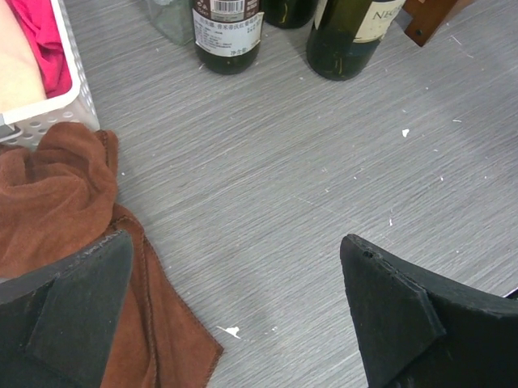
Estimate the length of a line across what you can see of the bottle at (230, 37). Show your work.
Actual size ≈ 6.6 cm
Endpoints: (194, 37), (260, 37)
Size in the image = 260 - 194 = 66 px
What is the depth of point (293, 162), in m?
0.369
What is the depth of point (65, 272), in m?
0.097
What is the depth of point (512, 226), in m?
0.360
